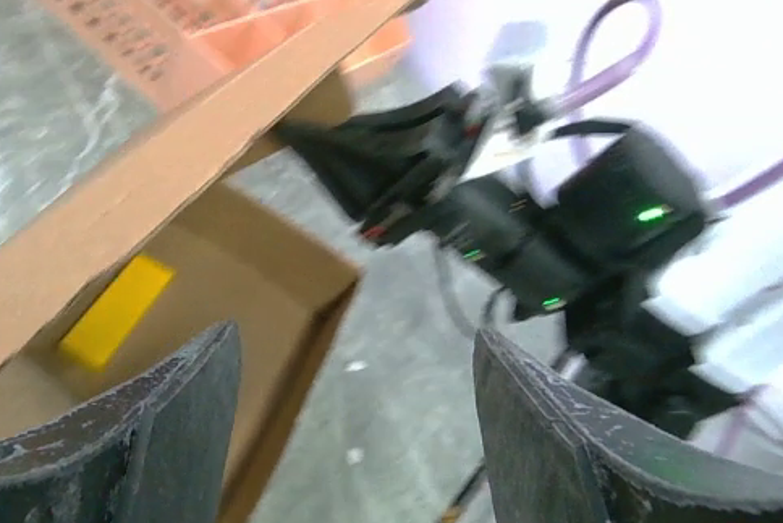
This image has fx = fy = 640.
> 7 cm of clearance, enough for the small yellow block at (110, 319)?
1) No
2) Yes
2) Yes
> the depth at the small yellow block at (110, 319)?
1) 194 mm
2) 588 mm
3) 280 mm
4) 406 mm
4) 406 mm
